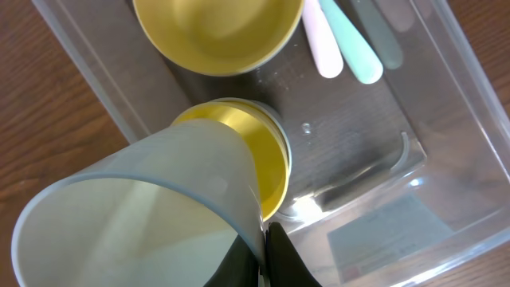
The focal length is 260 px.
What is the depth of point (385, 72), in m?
0.225
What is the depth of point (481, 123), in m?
0.145
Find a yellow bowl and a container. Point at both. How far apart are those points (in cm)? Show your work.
Yellow bowl: at (220, 36), depth ~ 21.7 cm
Container: at (394, 212), depth ~ 21.1 cm
Offset in the image plane ~ 20.5 cm
Depth offset = 21.7 - 21.1 = 0.6 cm
Total distance = sqrt(offset in the image plane**2 + depth offset**2) = sqrt(20.5**2 + 0.6**2) = 20.5 cm
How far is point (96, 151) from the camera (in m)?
0.276
